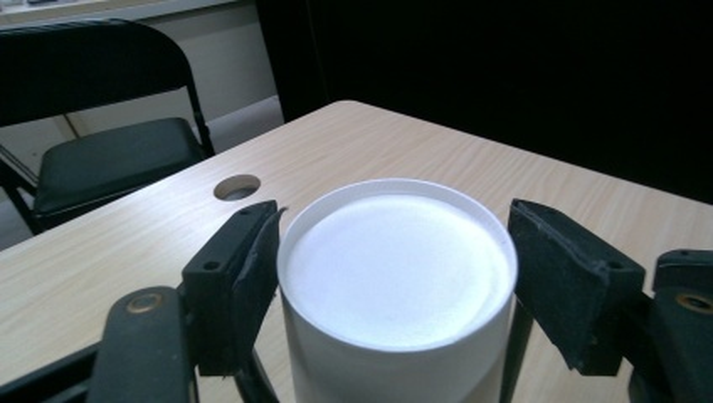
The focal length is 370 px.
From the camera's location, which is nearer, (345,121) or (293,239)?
(293,239)

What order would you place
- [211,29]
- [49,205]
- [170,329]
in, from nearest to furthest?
[170,329] → [49,205] → [211,29]

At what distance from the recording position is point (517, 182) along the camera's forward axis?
0.368 meters

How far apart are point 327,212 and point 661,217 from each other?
1.129 feet

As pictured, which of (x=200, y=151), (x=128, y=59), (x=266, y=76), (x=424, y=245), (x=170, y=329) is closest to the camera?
(x=170, y=329)

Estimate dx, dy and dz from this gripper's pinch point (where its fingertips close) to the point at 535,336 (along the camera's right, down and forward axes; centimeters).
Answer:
(10.4, 7.9, 11.8)

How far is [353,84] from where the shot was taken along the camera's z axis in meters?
1.378

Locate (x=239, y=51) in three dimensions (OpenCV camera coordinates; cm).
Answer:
(-48.9, -62.9, 151.4)

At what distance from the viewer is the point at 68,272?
304mm

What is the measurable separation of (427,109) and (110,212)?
1017 mm

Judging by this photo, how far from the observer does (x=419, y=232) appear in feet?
0.303

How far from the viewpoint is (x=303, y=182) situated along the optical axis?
1.288 feet

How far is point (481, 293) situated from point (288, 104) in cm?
146.2

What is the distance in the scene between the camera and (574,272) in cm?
7.3

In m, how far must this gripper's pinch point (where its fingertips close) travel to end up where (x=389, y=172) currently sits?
0.288

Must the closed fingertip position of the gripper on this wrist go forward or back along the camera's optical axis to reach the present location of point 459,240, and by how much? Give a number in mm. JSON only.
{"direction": "back", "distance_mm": 25}

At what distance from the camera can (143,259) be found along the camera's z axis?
312mm

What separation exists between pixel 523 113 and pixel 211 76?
118.4cm

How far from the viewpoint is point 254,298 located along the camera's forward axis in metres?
0.078

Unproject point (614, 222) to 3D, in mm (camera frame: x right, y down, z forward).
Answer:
(221, 18, 310)

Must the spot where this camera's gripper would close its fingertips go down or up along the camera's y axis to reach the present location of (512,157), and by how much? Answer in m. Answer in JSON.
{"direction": "up", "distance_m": 0.058}

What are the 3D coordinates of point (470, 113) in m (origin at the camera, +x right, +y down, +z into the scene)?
(0.343, -0.269, 1.105)

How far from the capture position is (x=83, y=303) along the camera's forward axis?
27.8 centimetres

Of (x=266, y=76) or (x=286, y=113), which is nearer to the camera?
(x=286, y=113)

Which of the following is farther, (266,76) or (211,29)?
(266,76)

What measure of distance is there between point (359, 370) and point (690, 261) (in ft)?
0.575

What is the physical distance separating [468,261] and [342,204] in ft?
0.119
